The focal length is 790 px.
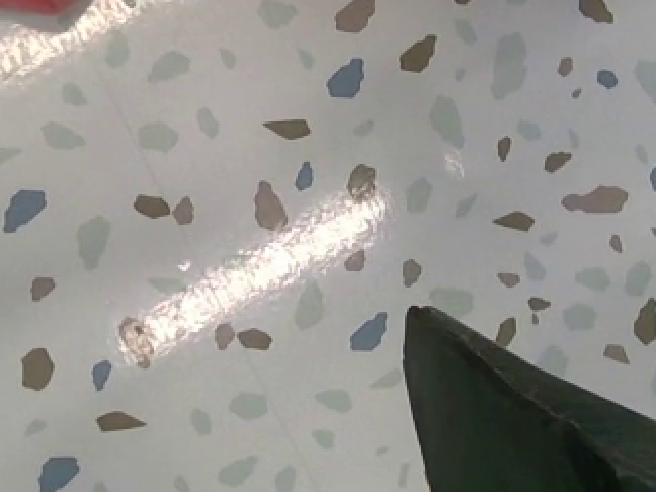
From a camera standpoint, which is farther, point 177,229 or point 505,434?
point 177,229

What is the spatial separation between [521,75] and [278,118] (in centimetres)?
10.6

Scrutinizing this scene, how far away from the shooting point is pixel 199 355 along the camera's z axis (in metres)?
0.31

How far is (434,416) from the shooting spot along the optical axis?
0.14 meters

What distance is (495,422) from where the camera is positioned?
0.11 metres

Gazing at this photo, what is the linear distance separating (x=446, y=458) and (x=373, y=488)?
0.22 m

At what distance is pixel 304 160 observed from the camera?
1.030 ft

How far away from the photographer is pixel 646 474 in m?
0.08

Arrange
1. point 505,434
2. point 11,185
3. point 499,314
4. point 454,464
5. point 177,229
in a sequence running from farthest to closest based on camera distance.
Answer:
1. point 499,314
2. point 177,229
3. point 11,185
4. point 454,464
5. point 505,434

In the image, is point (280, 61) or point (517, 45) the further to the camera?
point (517, 45)

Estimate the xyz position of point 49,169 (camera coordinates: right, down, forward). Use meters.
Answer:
(-0.104, -0.028, 0.283)

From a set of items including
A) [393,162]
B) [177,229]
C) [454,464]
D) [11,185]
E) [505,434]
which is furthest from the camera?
[393,162]

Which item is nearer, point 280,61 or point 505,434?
point 505,434

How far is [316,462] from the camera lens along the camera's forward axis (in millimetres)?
331

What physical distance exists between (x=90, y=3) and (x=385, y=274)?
0.16m

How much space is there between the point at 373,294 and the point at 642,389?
0.14 meters

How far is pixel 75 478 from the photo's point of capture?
300 millimetres

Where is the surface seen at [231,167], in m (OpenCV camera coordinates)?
(-0.038, -0.031, 0.305)

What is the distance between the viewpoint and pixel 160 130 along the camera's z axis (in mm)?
294

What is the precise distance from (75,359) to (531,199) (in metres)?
0.20

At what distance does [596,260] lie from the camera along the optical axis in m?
0.36

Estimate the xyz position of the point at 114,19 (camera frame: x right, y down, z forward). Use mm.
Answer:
(-80, -85, 283)

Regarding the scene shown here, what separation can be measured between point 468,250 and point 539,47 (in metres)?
0.09
